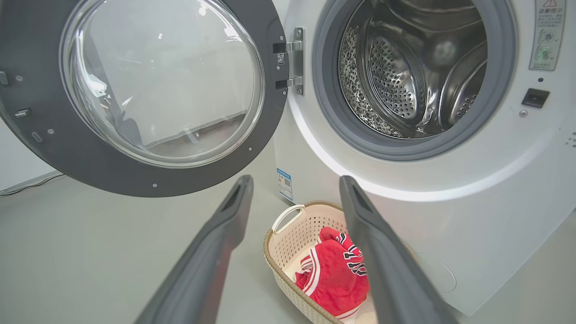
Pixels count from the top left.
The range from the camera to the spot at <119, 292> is 50.8 centimeters.
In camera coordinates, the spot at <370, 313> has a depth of 43.4 centimeters.
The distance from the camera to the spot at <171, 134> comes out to 33.9 centimeters.
